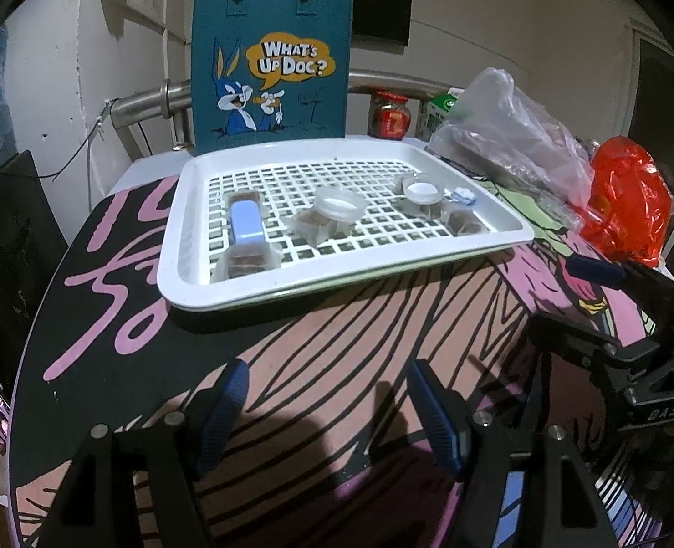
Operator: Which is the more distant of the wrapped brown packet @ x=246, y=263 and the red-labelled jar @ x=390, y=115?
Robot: My answer is the red-labelled jar.
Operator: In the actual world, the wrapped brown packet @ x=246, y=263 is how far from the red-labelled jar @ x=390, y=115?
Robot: approx 48 centimeters
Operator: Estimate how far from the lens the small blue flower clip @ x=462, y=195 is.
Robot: Looks like 25 centimeters.
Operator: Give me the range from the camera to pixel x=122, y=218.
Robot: Somewhere near 25 centimeters.
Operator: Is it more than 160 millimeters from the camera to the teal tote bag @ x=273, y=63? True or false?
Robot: True.
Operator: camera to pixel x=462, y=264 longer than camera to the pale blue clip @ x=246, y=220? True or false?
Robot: True.
